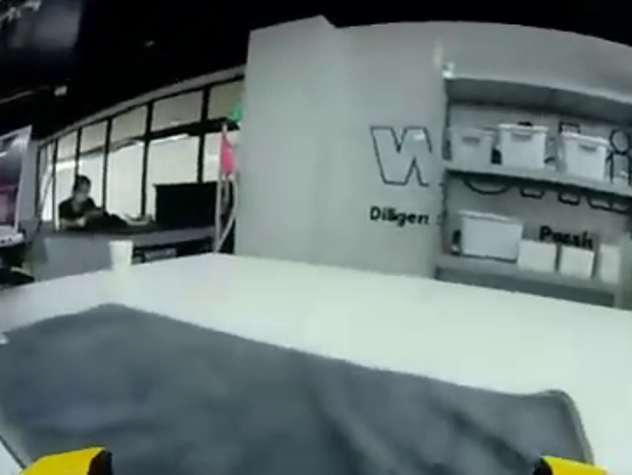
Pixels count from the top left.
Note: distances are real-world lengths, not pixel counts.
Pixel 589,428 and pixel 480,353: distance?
Around 0.21 meters
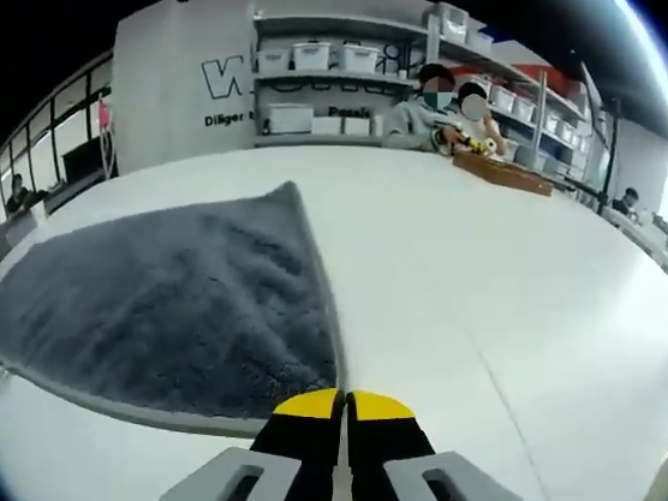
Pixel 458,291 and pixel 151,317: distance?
Around 0.25 meters
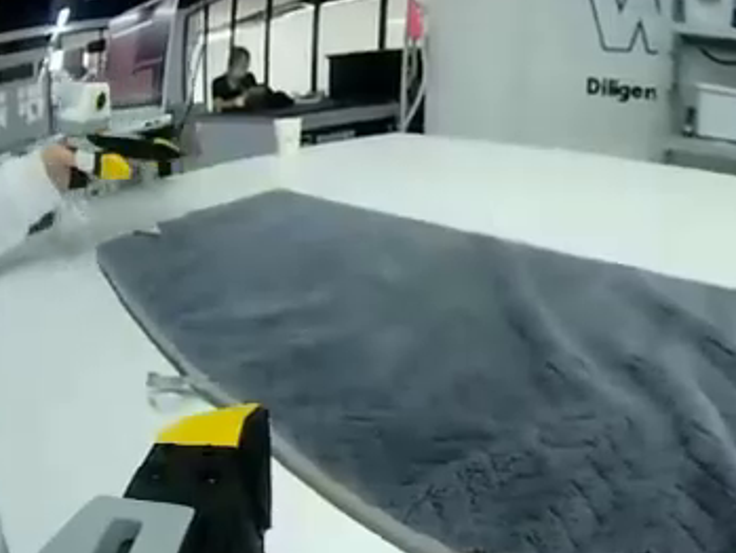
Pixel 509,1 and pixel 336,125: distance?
Around 1.39 meters
